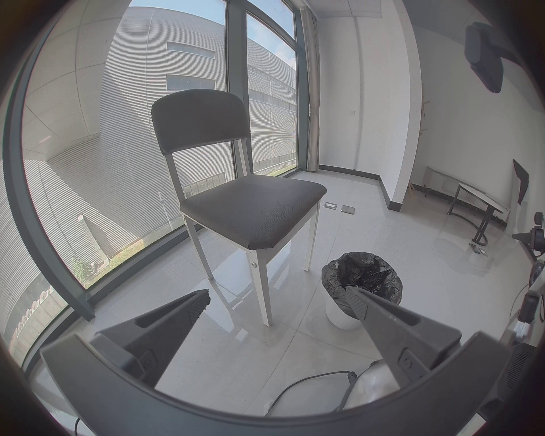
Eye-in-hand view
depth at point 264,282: 35.2 cm
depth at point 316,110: 193.0 cm
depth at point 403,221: 106.2 cm
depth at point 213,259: 79.5 cm
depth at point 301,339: 43.9 cm
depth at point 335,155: 231.1 cm
